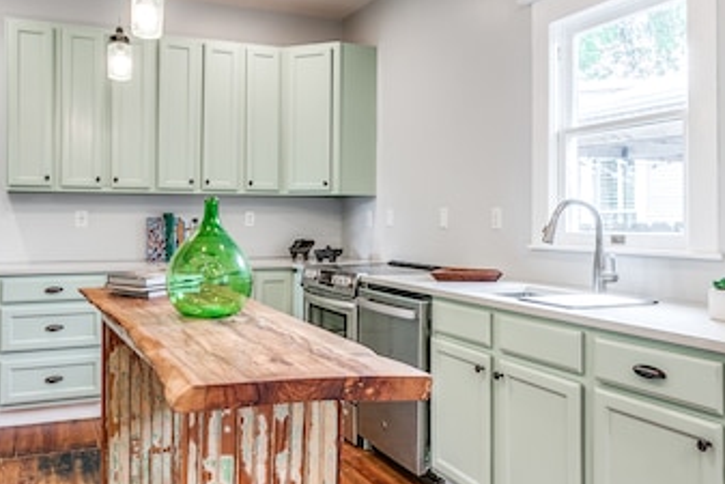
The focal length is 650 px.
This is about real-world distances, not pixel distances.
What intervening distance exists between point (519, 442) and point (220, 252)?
4.48 feet

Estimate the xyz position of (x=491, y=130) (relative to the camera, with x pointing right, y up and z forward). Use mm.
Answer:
(669, 598, 3484)

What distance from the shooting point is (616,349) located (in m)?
2.09

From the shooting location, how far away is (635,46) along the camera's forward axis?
280 cm

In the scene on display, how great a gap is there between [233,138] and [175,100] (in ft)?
1.55

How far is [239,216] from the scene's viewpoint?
4824mm

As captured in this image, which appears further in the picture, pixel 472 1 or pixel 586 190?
pixel 472 1

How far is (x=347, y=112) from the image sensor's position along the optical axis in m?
4.59

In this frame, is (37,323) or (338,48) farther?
(338,48)

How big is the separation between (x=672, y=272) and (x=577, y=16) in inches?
47.6

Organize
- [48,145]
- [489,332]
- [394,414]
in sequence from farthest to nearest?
[48,145] > [394,414] > [489,332]

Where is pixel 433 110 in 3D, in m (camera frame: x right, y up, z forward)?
(0.42, 0.81, 3.99)

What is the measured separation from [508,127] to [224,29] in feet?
7.96

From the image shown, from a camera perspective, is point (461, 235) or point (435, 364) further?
point (461, 235)

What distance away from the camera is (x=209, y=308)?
1.85 metres

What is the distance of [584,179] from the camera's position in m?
3.06

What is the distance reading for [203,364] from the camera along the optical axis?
4.35 feet

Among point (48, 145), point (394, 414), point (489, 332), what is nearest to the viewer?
point (489, 332)

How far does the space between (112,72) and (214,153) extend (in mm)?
1607

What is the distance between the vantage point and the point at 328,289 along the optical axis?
383cm

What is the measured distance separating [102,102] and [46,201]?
786 millimetres

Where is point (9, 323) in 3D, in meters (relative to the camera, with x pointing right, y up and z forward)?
(-2.07, -0.47, 3.67)

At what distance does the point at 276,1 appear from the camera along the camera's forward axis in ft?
15.3
